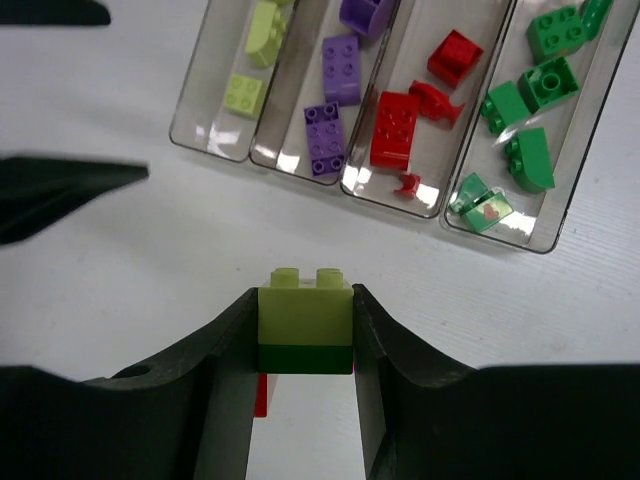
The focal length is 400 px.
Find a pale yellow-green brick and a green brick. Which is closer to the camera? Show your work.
Pale yellow-green brick: pixel (267, 30), depth ≈ 34.8 cm
Green brick: pixel (276, 359), depth ≈ 13.2 cm
Comparison: 13.2 < 34.8
Closer to the camera: green brick
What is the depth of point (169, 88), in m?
0.406
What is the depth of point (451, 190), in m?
0.340
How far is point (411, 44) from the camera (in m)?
0.350
